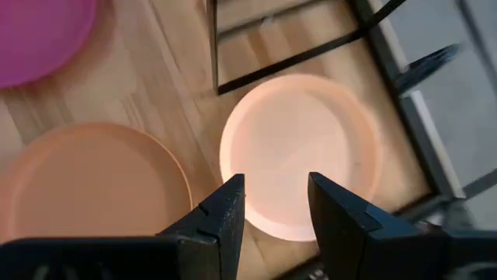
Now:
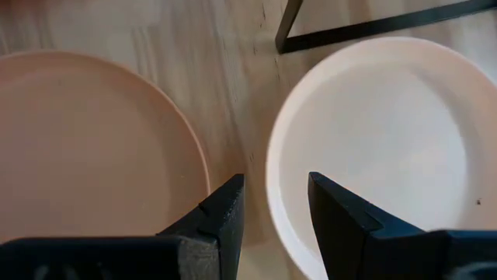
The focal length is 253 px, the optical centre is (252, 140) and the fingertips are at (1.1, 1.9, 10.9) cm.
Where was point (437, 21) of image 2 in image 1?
[314, 57]
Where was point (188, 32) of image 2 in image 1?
[157, 92]
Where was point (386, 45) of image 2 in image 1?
[283, 79]
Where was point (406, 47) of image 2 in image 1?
[297, 79]
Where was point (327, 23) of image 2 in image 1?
[244, 70]
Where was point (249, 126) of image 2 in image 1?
[207, 146]
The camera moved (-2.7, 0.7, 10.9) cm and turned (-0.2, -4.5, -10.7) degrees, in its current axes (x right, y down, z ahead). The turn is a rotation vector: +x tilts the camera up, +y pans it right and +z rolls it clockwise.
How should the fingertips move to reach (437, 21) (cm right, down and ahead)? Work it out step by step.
Match in image 1: (314, 57)
Lens distortion: small
Without the rotation = (314, 57) rotated by (0.2, 4.5, 10.7) degrees = (350, 69)
Disparity in x = 350 − 437 = -87 px
Pixels from centre = 350 − 252 = 98 px
Depth = (focal length × move right − pixels from centre × move ahead) / disparity = (253 × (-2.7) − 98 × 10.9) / (-87) = (-683.1 − 1068.2) / (-87) = -1751.3 / (-87) = 20.1 cm
Right of the camera ≈ 14.9 cm
Down from the camera ≈ -9.6 cm
Offset = (right, down, depth) − fingertips = (14.9, -9.6, 20.1) − (1.1, 1.9, 10.9) = (13.8, -11.5, 9.2) cm
Would closing now pinch that exact spot? no
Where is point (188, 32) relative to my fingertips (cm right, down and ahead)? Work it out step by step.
Match in image 1: (157, 92)
Lens distortion: small
Without the rotation = (157, 92) rotated by (0.2, 4.5, 10.7) degrees = (189, 78)
Disparity in y = 78 − 32 = 46 px
Pixels from centre = 78 − 140 = -62 px
Depth = (focal length × move down − pixels from centre × move ahead) / disparity = (253 × 0.7 − (-62) × 10.9) / 46 = (177.1 − (-675.8)) / 46 = 852.9 / 46 = 18.5 cm
Right of the camera ≈ -4.8 cm
Down from the camera ≈ -8.0 cm
Offset = (right, down, depth) − fingertips = (-4.8, -8.0, 18.5) − (1.1, 1.9, 10.9) = (-5.9, -9.9, 7.6) cm
Would closing now pinch that exact spot? no
